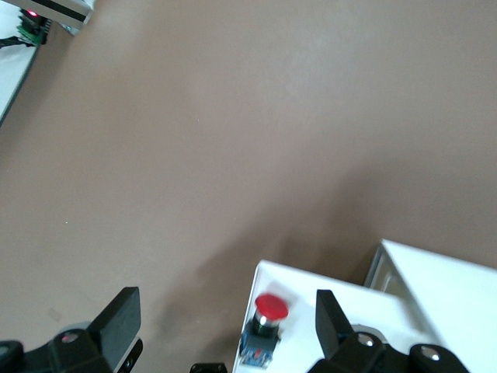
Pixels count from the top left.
> How far ahead of your fingertips is the button at (268, 317), counting only the way the gripper faces (centimetres)? Number only.
13.5
> Is the button at (268, 317) located on the left relative to the gripper in this image? (Y/N)
N
> Robot, how far up or down in your own frame do you need to shift to line up with the button at (268, 317) (centimetres)? Number only. Count down as positive.
9.0
